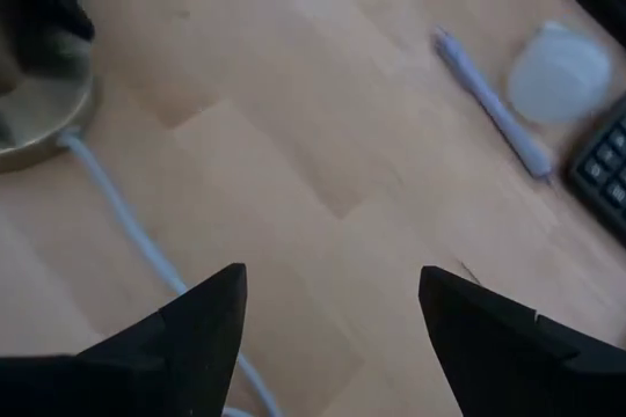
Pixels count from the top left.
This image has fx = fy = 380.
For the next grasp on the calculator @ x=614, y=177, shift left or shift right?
Right for the calculator @ x=614, y=177.
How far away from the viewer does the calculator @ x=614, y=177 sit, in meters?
The camera is 0.279 m from the calculator @ x=614, y=177.
